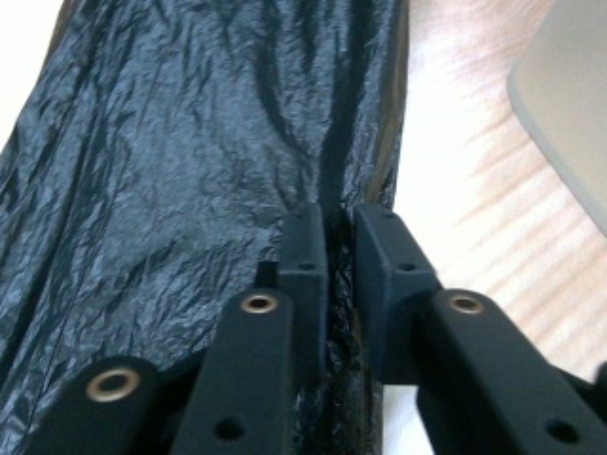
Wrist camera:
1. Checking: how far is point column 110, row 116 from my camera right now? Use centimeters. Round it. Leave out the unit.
12
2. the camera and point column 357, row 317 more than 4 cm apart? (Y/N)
Y
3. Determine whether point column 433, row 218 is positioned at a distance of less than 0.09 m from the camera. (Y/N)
N
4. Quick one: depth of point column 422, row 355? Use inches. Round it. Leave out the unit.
3
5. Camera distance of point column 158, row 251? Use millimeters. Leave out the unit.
99
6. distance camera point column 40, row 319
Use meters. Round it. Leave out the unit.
0.09
